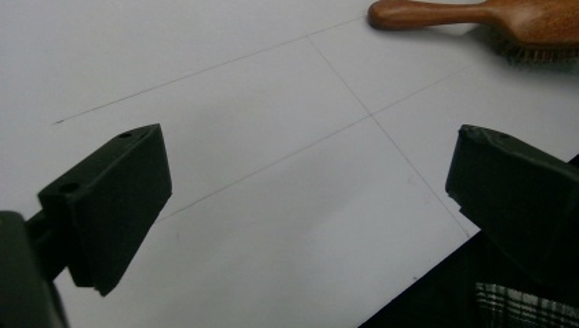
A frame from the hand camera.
Determine whether the surface at (242, 112) is positioned at a distance of less than 10 cm from the camera.
No

what depth is the surface at (235, 194) at
Approximately 18.6 cm.

Is the surface at (402, 105) further back in the scene than the surface at (223, 155)?
Yes

Looking at this photo, what's the depth of the surface at (381, 45)?
Around 26.3 cm.

How much distance separates the camera from the surface at (245, 100)?
About 21.9 cm.

